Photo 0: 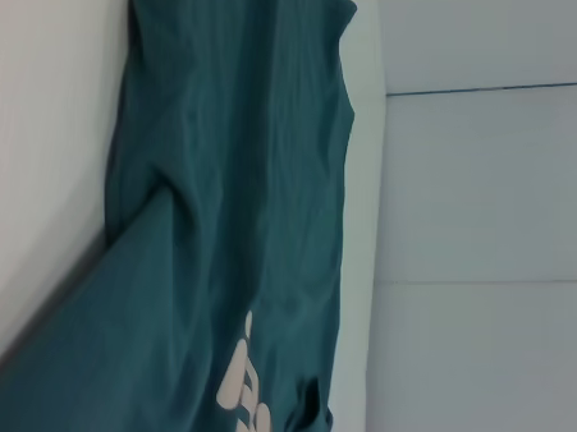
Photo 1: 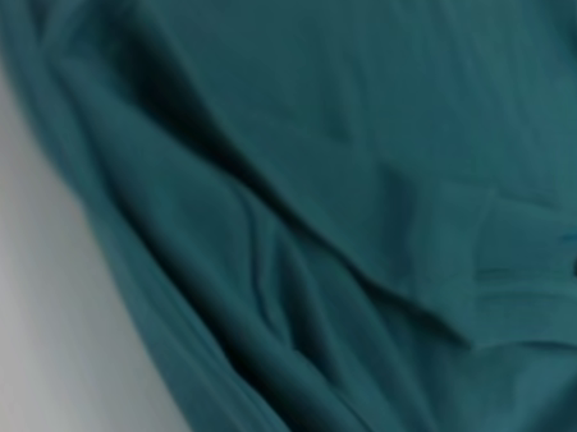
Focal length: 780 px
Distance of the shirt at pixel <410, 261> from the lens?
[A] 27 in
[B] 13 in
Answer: B
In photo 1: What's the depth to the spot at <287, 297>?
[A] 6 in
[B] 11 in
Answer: B
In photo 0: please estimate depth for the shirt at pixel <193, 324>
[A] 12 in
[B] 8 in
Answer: A
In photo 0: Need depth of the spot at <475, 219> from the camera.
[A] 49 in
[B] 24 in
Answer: A
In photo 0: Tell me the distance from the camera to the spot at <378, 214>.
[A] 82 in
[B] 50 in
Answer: B
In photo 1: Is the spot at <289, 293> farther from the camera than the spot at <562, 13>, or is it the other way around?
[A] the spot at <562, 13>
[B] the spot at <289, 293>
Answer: A
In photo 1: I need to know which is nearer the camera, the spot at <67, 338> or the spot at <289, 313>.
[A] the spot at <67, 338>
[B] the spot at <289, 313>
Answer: A
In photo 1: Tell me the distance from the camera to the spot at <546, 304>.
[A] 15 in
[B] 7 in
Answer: A
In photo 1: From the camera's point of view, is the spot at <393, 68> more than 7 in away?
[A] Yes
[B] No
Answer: A
